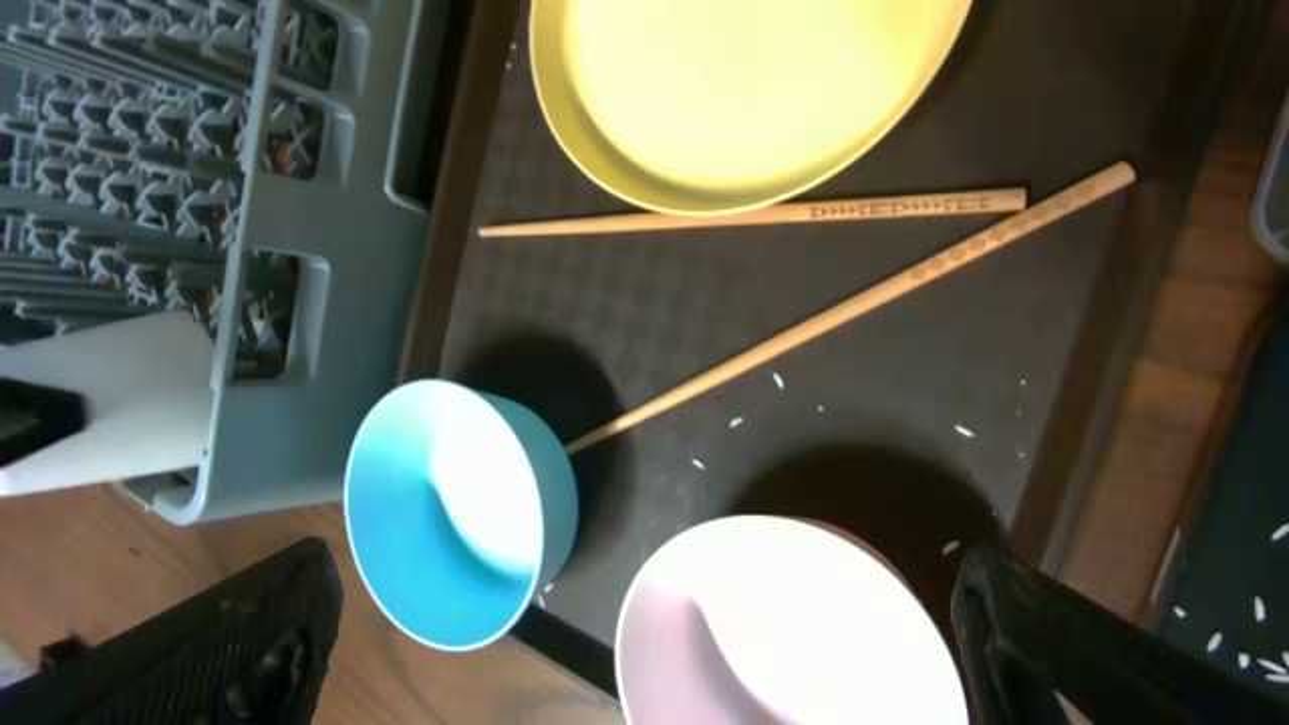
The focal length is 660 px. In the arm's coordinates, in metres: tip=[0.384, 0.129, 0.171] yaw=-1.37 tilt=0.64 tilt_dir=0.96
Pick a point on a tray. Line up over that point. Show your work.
Tray: pixel (909, 421)
Going straight down, the gripper lands at: (849, 458)
Offset right in the image ≈ 0.021 m
Offset up in the image ≈ 0.015 m
Image right, in the arm's axes = (cos(yaw), sin(yaw)) = (cos(-1.37), sin(-1.37)) = (0.199, -0.980)
Image up, in the arm's axes = (-sin(yaw), cos(yaw)) = (0.980, 0.199)
Move = offset right * image right + offset up * image up = 0.021 * (0.199, -0.980) + 0.015 * (0.980, 0.199) = (0.019, -0.018) m
Target = tip + move = (0.384, 0.129) + (0.019, -0.018) = (0.403, 0.111) m
Distance to move = sqrt(0.019^2 + (-0.018)^2) = 0.026 m
Lined up before moving (within 0.02 m)? 0.026 >= 0.02, so no
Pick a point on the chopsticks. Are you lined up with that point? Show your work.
Chopsticks: pixel (867, 303)
Going straight down, the gripper lands at: (849, 458)
Offset right in the image ≈ 0.006 m
Offset up in the image ≈ 0.060 m
Image right, in the arm's axes = (cos(yaw), sin(yaw)) = (cos(-1.37), sin(-1.37)) = (0.199, -0.980)
Image up, in the arm's axes = (-sin(yaw), cos(yaw)) = (0.980, 0.199)
Move = offset right * image right + offset up * image up = 0.006 * (0.199, -0.980) + 0.060 * (0.980, 0.199) = (0.060, 0.006) m
Target = tip + move = (0.384, 0.129) + (0.060, 0.006) = (0.444, 0.135) m
Distance to move = sqrt(0.060^2 + 0.006^2) = 0.060 m
Lined up (within 0.02 m)? 0.060 >= 0.02, so no
